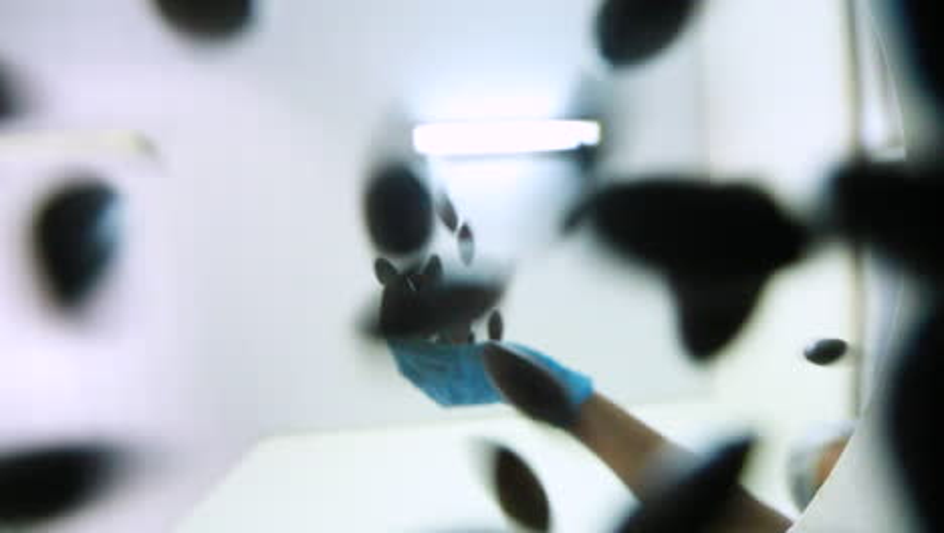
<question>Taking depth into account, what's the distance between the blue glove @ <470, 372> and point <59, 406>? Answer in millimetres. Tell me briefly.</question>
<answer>Around 373 millimetres.</answer>
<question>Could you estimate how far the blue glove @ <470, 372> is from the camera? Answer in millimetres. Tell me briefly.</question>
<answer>Close to 620 millimetres.</answer>
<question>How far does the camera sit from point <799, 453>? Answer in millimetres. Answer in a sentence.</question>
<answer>The depth is 644 millimetres.</answer>
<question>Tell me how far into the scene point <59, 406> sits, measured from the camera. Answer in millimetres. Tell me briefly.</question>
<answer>About 606 millimetres from the camera.</answer>
